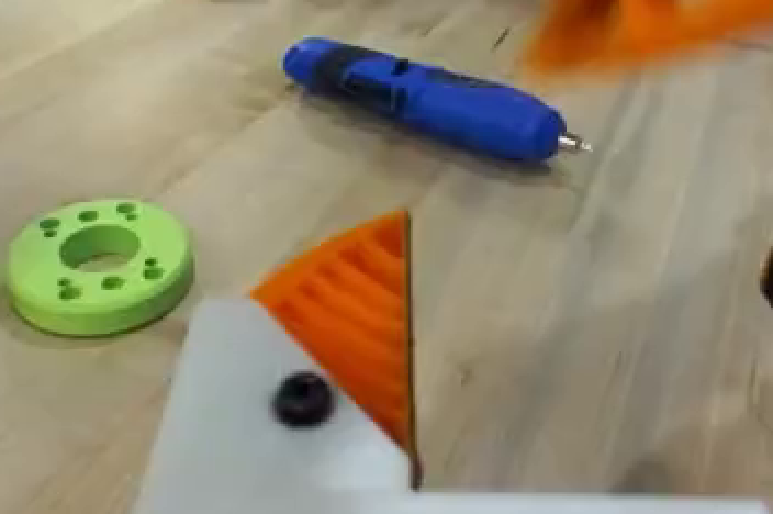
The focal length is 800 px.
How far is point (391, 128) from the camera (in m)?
0.555
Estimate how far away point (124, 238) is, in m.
0.416
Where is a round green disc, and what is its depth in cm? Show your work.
Pixel: (97, 275)
Endpoints: (7, 267), (192, 267)
Span in pixels = 192 − 7 = 185 px
Physical span ≈ 8.6 cm
Depth = focal length × physical span ÷ span in pixels = 800 × 8.6 ÷ 185 = 37.2 cm
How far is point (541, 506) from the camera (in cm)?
10.3
